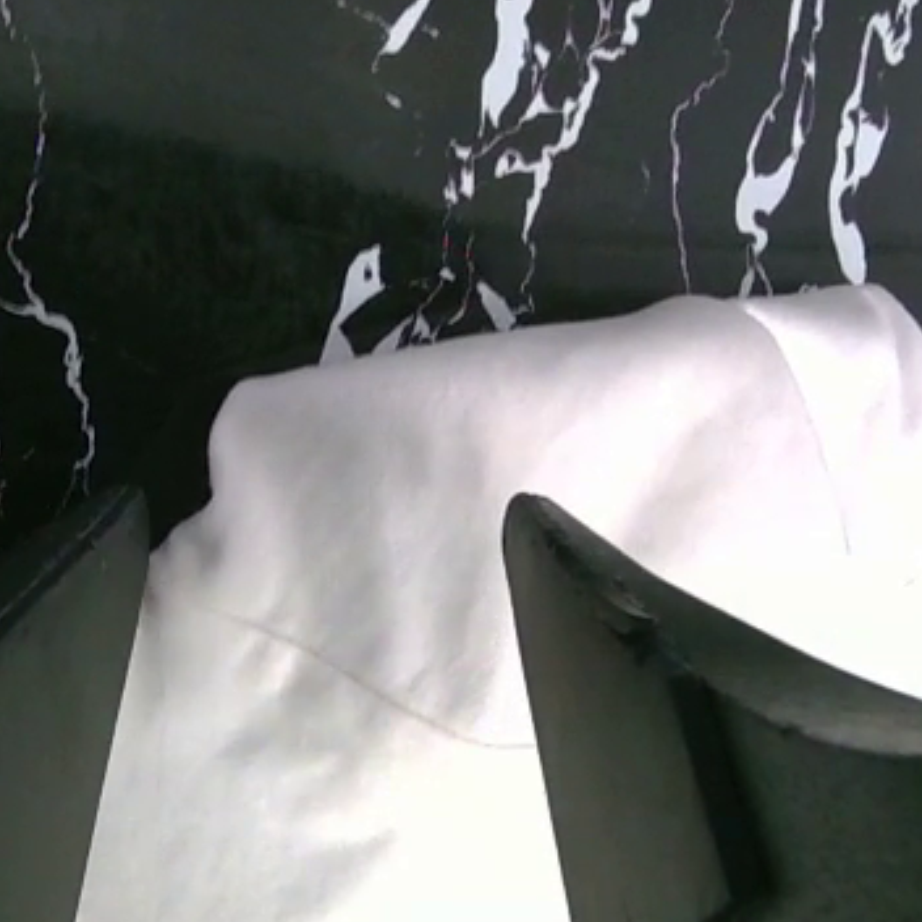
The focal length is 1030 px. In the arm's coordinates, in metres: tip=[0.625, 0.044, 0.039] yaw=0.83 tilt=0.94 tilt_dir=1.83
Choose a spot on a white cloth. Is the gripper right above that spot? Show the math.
White cloth: at (323, 829)
Spot straight below the gripper: (281, 506)
Gap right in the picture ≈ 0.012 m
Gap up in the picture ≈ -0.059 m
Picture right, in the arm's axes = (cos(yaw), sin(yaw)) = (cos(0.83), sin(0.83)) = (0.675, 0.738)
Picture up, in the arm's axes = (-sin(yaw), cos(yaw)) = (-0.738, 0.675)
Move = gap right · picture right + gap up · picture up = 0.012 · (0.675, 0.738) + (-0.059) · (-0.738, 0.675) = (0.052, -0.031) m
Target = tip + move = (0.625, 0.044) + (0.052, -0.031) = (0.677, 0.013) m
Distance to move = √(0.052² + (-0.031)²) = 0.061 m
Lined up (within 0.02 m)? 0.061 ≥ 0.02, so no
